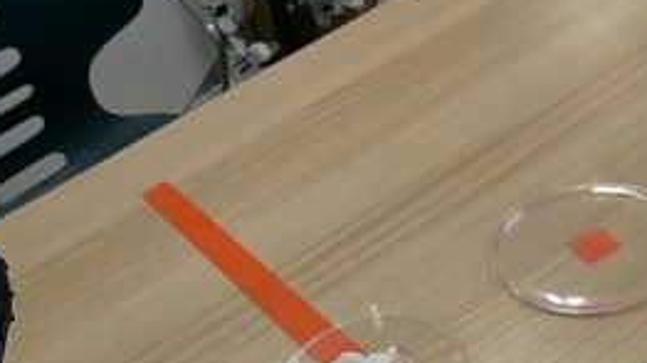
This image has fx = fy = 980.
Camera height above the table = 32.5 cm.
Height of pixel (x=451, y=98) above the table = 0.0 cm.
